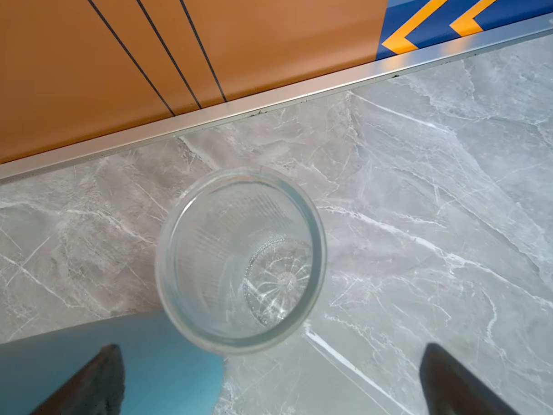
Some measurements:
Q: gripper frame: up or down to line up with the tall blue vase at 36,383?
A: down
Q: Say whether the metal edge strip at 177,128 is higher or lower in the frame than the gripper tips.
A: higher
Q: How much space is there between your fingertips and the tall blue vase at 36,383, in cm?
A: 9.8
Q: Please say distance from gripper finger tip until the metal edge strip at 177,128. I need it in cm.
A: 34.2
